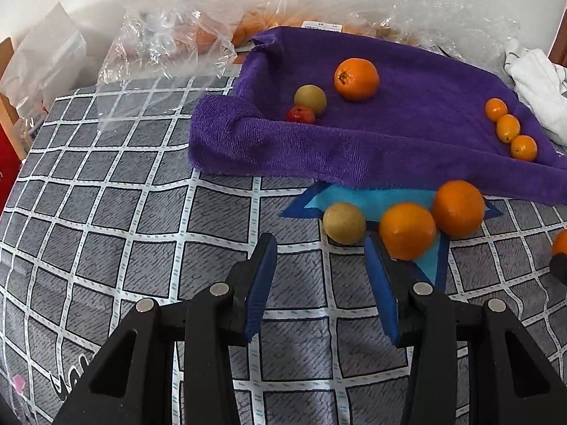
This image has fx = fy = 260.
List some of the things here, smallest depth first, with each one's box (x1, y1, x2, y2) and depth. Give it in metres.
- orange: [379, 202, 437, 260], 0.133 m
- yellow-green round fruit: [323, 202, 366, 245], 0.139 m
- orange: [432, 180, 485, 239], 0.146 m
- small red fruit: [285, 105, 315, 124], 0.188 m
- yellow-green round fruit: [294, 84, 327, 115], 0.202 m
- orange: [334, 58, 380, 101], 0.215 m

